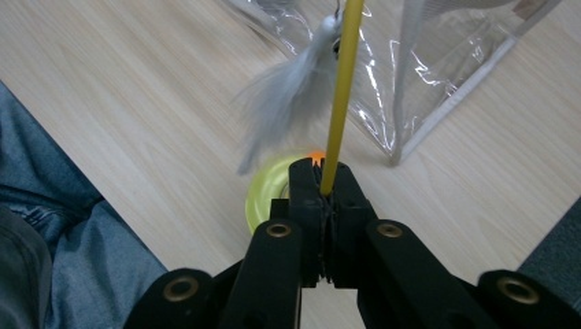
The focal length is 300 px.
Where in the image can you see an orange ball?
[315,158]

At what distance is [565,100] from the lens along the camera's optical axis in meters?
0.31

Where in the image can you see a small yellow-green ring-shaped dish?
(269,188)

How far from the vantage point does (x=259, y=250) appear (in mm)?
66

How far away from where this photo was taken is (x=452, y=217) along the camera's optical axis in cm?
29.3

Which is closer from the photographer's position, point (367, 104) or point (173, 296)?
point (173, 296)

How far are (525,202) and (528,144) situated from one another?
60 millimetres

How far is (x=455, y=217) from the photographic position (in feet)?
0.96

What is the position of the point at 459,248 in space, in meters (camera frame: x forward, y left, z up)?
(0.289, -0.166, -0.083)

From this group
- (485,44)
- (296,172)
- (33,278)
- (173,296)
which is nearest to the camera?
(173,296)

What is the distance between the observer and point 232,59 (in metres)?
0.32

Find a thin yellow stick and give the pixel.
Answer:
(340, 88)

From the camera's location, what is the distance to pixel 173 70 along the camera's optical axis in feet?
1.03

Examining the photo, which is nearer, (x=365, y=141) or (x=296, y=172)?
(x=296, y=172)

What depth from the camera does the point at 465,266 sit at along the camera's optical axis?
0.29 metres

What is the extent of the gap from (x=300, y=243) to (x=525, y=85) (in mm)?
365

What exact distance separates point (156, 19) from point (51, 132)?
16.1 centimetres

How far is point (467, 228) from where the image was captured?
292 mm

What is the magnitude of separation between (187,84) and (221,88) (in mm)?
36

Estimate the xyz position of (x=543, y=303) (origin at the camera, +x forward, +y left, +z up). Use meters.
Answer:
(0.052, -0.045, -0.025)
